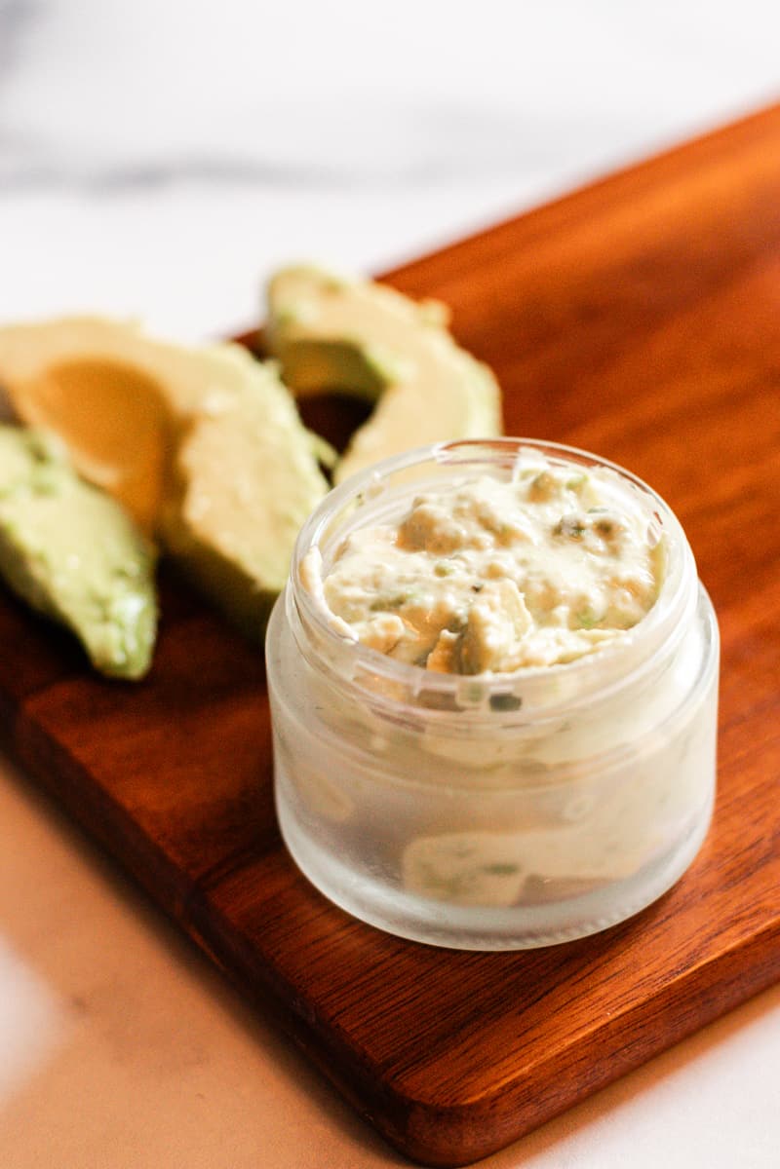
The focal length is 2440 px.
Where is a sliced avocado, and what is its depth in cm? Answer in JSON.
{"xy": [242, 498], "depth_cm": 46.4}
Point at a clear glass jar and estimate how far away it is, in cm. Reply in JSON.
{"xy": [491, 748], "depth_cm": 36.5}
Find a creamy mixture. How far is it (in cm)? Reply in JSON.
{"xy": [497, 572], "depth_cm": 37.9}
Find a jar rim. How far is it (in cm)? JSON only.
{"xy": [523, 679], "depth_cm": 35.9}
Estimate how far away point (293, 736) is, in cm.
38.7
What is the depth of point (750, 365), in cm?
51.3
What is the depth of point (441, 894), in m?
0.383
